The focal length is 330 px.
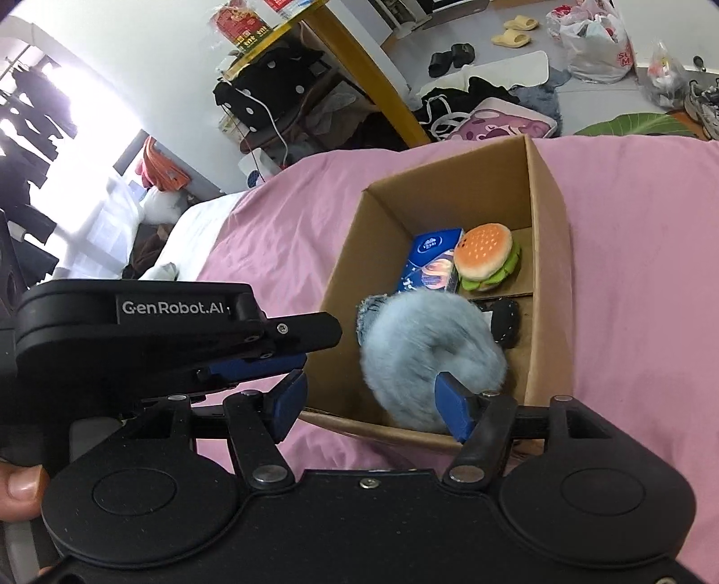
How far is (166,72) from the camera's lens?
0.939 m

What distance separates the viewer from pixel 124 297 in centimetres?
7.9

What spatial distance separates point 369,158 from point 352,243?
0.822 ft

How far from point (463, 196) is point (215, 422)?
23.3cm

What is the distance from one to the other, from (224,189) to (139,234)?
1.062 m

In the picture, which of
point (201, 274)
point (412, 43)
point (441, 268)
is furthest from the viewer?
point (412, 43)

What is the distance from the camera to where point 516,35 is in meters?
1.087

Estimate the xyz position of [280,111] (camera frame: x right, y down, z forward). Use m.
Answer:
(-0.319, -0.661, 1.032)

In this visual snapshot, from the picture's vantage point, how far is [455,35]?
1.533 metres

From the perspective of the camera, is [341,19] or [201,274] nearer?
[201,274]

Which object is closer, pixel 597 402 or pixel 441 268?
pixel 597 402

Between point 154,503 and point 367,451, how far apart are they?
8.89 inches

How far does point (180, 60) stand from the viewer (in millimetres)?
946

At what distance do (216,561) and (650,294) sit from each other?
257 millimetres

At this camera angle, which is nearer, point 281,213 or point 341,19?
point 281,213

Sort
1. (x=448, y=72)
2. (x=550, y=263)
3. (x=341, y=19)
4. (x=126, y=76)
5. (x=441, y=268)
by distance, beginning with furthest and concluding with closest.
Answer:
1. (x=448, y=72)
2. (x=341, y=19)
3. (x=126, y=76)
4. (x=441, y=268)
5. (x=550, y=263)

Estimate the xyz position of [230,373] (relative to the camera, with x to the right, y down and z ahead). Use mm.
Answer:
(-67, 37, 149)

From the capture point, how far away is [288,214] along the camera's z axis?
51.5 cm

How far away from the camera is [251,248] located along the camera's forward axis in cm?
55.5

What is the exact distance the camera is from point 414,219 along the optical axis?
291 millimetres

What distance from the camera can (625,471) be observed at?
0.151ft

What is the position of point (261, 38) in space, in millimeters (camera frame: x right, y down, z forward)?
(-250, -597, 574)

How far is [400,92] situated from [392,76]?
9.1cm
